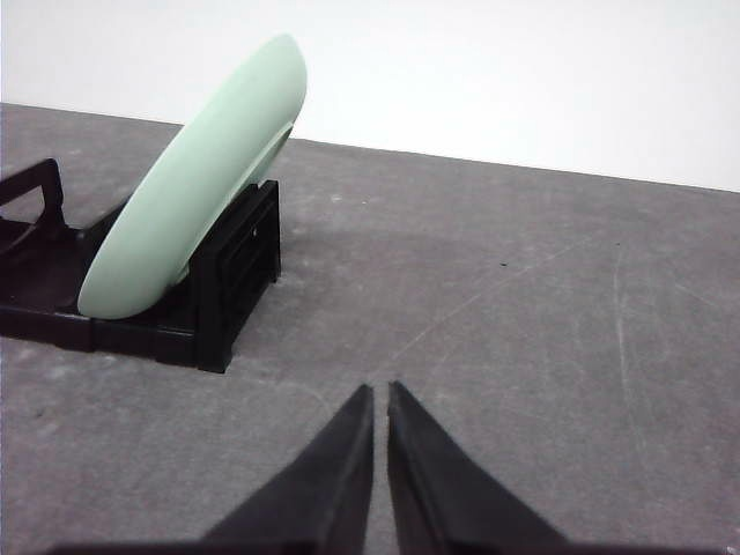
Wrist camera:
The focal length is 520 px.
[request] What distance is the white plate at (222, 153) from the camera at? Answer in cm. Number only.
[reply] 23.2
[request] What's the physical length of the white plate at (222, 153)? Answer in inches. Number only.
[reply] 6.8
